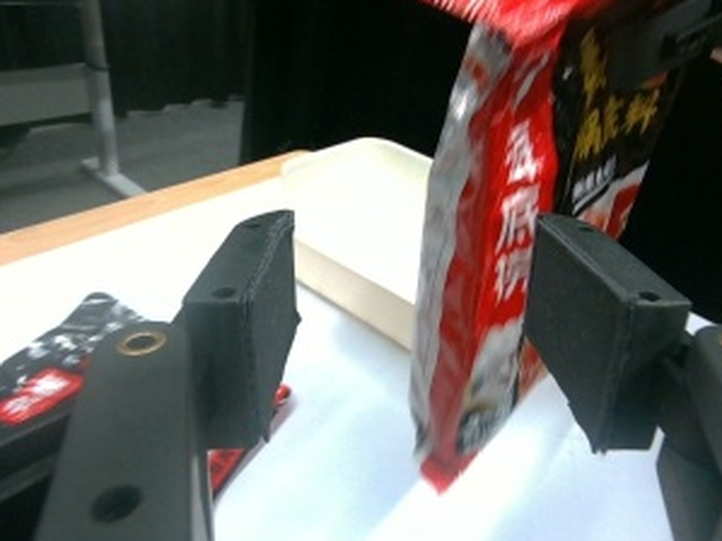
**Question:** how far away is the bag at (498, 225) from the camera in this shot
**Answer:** I'd estimate 17.0 centimetres.

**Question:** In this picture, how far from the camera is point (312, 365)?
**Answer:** Looks like 36.9 centimetres.

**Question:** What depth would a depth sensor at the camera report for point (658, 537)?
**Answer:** Looks like 29.3 centimetres.

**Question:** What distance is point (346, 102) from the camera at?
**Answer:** Estimated at 143.7 centimetres.

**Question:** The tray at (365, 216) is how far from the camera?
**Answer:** I'd say 49.6 centimetres.

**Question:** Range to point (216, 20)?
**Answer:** Maybe 240.7 centimetres.

